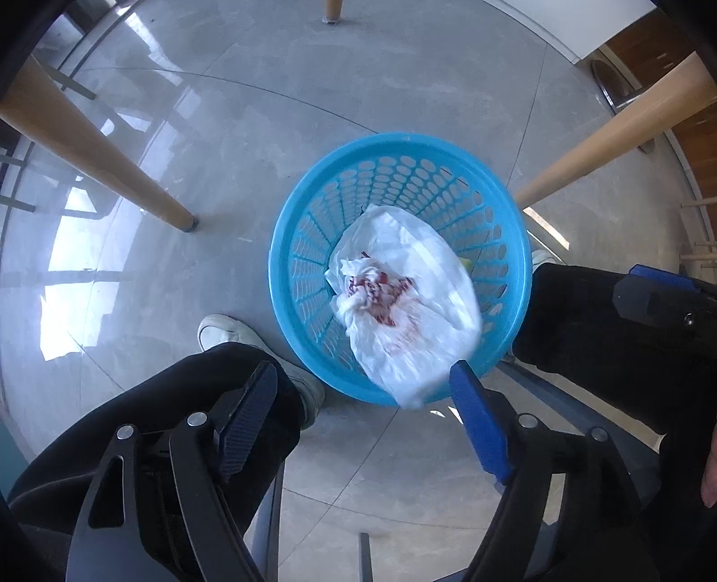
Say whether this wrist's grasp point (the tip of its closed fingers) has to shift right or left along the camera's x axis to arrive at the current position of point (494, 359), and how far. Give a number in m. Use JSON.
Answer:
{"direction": "right", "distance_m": 0.141}

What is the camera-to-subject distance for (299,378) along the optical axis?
44.8cm

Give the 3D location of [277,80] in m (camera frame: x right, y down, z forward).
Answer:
(-0.190, -0.481, 0.455)

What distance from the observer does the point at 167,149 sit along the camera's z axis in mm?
443

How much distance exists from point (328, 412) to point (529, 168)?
71.0 cm

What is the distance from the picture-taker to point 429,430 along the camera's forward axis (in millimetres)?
533

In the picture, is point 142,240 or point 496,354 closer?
point 496,354

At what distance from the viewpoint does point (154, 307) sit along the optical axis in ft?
1.525

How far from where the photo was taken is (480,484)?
56.3cm

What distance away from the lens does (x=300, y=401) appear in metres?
0.387

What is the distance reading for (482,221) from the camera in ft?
0.997

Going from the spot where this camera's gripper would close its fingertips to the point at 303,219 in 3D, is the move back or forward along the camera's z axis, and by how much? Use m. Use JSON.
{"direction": "forward", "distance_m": 0.131}

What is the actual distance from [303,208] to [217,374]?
20.8 cm

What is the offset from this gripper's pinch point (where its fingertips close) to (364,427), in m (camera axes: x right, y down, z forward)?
(0.006, 0.237, 0.389)

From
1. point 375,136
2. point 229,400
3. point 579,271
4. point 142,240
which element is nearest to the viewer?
point 229,400

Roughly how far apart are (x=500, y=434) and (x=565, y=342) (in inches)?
13.01

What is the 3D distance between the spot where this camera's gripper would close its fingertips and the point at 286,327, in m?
0.130

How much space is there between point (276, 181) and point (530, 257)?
44.4 cm

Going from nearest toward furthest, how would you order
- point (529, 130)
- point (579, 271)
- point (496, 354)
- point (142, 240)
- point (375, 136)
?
point (375, 136) → point (496, 354) → point (579, 271) → point (142, 240) → point (529, 130)

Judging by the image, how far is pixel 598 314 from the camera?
0.844ft

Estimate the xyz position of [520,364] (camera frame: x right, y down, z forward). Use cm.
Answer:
(31.1, 13.6, 46.5)

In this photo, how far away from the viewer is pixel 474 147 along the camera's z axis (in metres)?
0.503

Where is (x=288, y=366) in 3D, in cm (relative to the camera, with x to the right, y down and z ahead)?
(-13.4, 13.1, 48.0)

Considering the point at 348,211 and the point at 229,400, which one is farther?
the point at 348,211

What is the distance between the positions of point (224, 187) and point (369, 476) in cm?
69.0

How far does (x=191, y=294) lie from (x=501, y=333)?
532 mm

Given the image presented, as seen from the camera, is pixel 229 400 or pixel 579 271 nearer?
pixel 229 400
